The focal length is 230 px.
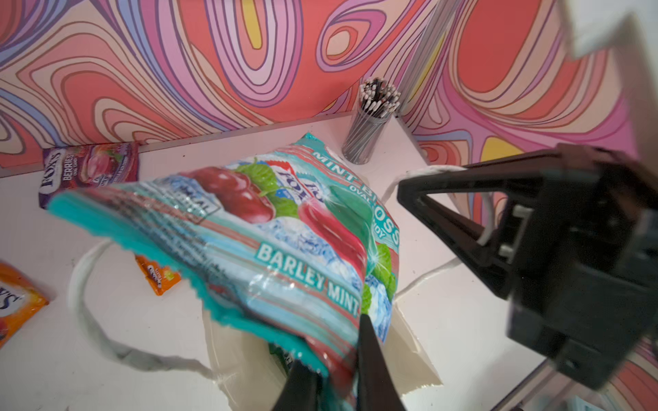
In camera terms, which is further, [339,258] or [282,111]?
[282,111]

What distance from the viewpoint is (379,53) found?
2.030 feet

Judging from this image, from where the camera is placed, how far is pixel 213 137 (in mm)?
580

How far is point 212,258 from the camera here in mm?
62

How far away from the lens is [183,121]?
1.767 ft

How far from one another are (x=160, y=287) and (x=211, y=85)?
39.4 centimetres

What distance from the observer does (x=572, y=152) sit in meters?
0.111

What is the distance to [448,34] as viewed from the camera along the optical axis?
58.5cm

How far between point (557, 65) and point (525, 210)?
50.1cm

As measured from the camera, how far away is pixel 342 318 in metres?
0.072

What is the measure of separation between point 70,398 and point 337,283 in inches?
19.64

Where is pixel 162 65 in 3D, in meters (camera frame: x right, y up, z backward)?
(-0.323, 0.244, -0.440)

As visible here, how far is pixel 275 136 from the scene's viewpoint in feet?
2.002

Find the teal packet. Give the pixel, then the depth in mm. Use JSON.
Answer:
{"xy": [266, 231], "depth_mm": 73}

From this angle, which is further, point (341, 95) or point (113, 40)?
point (341, 95)

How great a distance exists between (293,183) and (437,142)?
0.707 metres

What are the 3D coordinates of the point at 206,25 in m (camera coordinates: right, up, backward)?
(-0.229, 0.302, -0.421)

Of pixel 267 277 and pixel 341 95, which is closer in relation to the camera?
pixel 267 277
